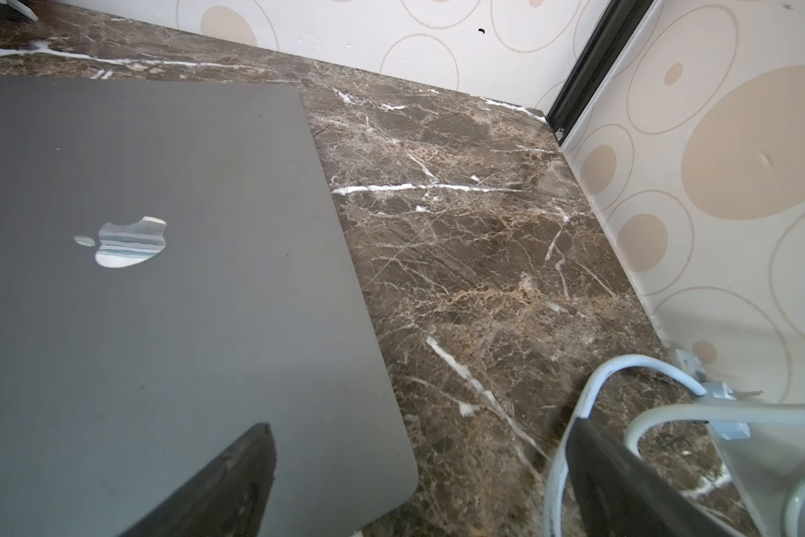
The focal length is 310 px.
- Is the gap between the fingertips and the dark grey laptop @ (181,323) smaller than 50mm? Return a boolean.
= False
